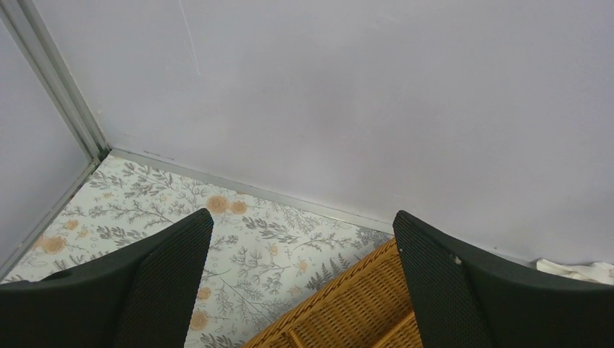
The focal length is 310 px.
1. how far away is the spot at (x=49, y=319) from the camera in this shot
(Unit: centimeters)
The depth is 5.5 cm.
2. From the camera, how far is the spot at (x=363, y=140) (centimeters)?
The depth is 47.2 cm.
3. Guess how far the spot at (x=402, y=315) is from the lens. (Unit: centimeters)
Roughly 50.9 cm.
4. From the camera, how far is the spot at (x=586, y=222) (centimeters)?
Around 52.0 cm.
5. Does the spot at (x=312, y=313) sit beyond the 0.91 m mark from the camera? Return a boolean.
false
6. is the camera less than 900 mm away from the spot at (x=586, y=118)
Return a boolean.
true
